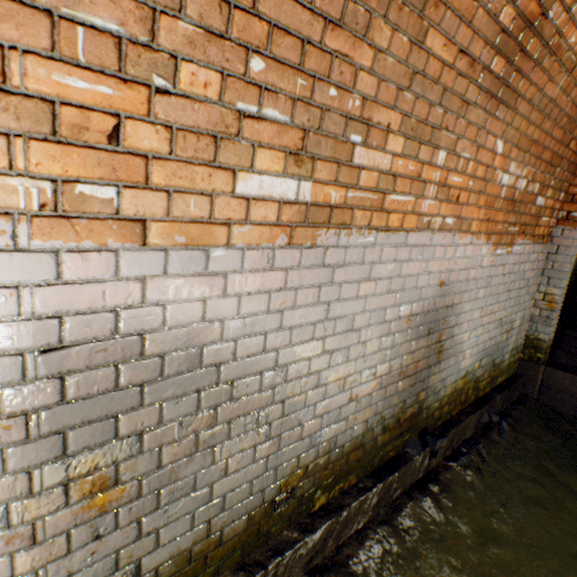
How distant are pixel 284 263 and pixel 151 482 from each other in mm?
985

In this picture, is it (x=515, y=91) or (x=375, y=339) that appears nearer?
(x=375, y=339)

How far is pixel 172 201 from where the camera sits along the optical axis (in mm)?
1155

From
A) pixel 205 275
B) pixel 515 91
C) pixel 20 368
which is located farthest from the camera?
pixel 515 91

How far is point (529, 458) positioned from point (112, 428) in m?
3.96

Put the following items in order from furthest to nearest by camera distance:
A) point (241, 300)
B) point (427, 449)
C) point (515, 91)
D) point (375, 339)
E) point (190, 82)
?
point (427, 449), point (515, 91), point (375, 339), point (241, 300), point (190, 82)

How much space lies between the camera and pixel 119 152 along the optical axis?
3.31 ft

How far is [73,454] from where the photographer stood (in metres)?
1.13

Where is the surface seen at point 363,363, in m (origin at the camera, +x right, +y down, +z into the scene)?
(0.43, 0.44, 2.21)

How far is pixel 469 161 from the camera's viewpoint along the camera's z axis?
2463mm

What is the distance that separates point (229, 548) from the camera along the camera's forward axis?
1.75m

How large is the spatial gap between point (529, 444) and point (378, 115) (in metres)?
3.75

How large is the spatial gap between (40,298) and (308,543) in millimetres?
1898

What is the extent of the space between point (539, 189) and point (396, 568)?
335 cm

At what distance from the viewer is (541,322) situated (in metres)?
4.49

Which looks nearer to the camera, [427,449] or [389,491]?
[389,491]

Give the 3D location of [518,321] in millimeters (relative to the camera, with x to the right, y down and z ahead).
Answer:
(2527, 368, 4286)

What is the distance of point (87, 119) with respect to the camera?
0.93 m

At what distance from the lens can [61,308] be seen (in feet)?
3.30

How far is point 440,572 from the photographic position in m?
2.38

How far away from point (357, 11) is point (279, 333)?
1.30m

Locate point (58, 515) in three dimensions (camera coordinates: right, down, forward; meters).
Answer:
(-0.73, 0.72, 1.14)

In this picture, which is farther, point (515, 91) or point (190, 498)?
point (515, 91)
